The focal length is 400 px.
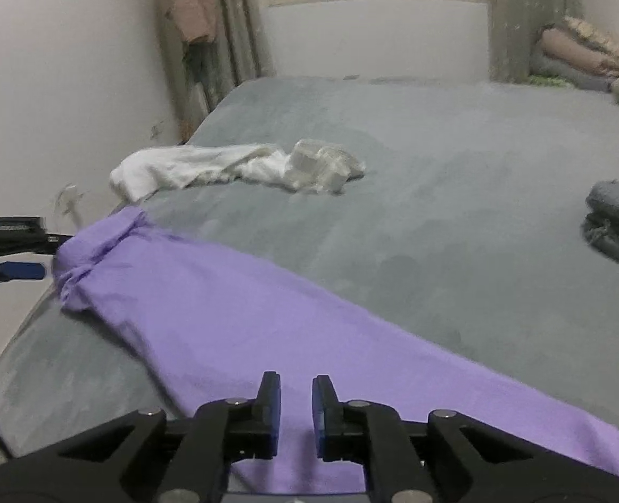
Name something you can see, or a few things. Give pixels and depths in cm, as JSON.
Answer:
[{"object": "purple garment", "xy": [291, 326], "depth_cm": 25.9}]

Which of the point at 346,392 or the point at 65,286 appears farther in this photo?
the point at 65,286

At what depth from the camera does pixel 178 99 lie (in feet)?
7.351

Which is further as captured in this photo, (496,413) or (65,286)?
(65,286)

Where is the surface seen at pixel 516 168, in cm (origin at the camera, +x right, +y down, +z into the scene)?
(29.5, -12.3, 50.3)

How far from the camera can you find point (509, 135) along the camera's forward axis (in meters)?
0.649

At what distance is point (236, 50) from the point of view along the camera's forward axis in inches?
82.74

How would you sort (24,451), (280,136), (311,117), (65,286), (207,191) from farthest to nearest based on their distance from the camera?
(311,117)
(280,136)
(207,191)
(65,286)
(24,451)

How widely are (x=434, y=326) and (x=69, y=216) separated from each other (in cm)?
133.5

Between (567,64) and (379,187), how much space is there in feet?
7.007

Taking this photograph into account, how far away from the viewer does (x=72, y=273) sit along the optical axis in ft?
1.016

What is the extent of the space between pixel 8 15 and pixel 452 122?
1345 millimetres

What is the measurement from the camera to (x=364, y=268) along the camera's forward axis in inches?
12.77

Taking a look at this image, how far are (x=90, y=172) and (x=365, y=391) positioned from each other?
1512mm

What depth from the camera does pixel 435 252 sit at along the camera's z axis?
33.6 cm

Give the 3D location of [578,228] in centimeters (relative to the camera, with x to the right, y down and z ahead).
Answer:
(29.1, -3.2, 35.7)

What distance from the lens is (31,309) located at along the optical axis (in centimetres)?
95.3

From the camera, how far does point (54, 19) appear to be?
1065 mm
